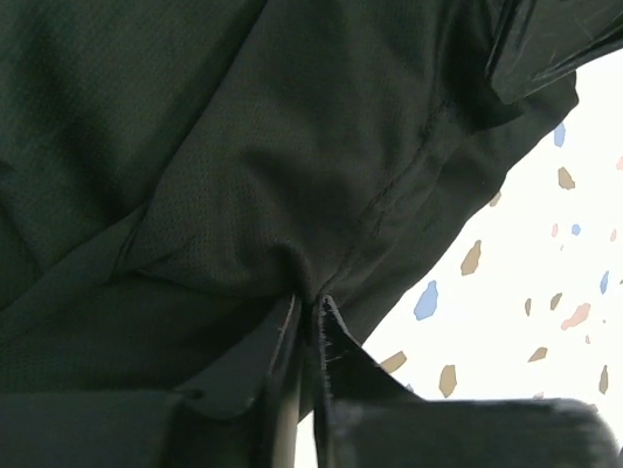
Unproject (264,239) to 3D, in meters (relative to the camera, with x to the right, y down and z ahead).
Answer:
(-0.014, 0.002, 0.141)

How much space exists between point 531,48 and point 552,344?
17.8 centimetres

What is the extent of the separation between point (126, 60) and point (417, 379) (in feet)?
0.543

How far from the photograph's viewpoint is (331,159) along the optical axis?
152 mm

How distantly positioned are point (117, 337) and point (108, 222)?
0.032m

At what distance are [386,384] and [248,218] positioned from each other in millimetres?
75

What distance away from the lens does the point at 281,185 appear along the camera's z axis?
144 millimetres

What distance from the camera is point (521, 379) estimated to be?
0.782ft

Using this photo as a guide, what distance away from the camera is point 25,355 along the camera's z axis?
11.9cm

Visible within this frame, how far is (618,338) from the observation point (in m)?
0.288

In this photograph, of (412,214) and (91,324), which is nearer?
(91,324)

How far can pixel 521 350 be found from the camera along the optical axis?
23.6 cm

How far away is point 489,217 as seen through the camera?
0.695 ft

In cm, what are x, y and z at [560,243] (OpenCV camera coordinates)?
(13.7, 0.6, 24.4)

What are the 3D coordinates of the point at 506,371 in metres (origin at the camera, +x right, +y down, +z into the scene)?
(0.101, 0.071, 0.231)

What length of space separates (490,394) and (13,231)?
21.4 cm

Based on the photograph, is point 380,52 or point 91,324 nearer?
point 91,324

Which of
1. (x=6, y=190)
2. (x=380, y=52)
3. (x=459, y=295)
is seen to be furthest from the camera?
(x=459, y=295)

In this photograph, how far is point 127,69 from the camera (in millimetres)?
123

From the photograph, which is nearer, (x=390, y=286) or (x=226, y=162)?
(x=226, y=162)

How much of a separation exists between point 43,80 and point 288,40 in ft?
0.229

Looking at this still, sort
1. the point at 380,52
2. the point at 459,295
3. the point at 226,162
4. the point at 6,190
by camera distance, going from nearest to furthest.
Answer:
the point at 6,190 < the point at 226,162 < the point at 380,52 < the point at 459,295

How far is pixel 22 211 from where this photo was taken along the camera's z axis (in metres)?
0.114
